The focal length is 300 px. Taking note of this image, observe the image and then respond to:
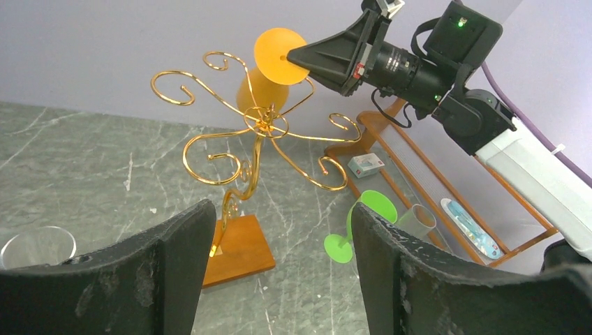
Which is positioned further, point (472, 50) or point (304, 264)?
point (304, 264)

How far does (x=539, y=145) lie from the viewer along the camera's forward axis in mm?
353

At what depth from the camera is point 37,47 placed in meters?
0.560

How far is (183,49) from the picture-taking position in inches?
25.10

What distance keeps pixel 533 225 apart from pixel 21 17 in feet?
3.821

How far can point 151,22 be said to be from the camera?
1.910 feet

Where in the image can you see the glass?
(269, 69)

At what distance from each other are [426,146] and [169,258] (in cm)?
105.3

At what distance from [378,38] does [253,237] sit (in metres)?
0.421

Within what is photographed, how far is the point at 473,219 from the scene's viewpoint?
73.0 cm

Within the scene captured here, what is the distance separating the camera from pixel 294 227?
687mm

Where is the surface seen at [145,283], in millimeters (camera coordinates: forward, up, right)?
(80, -31, -40)

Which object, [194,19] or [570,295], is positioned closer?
[570,295]

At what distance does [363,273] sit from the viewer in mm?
122

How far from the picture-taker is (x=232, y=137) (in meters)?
0.810

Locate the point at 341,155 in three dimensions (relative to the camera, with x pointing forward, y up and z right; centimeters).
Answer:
(93.1, 4.2, 14.3)

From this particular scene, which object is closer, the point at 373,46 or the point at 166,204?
the point at 373,46

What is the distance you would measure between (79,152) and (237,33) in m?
0.404
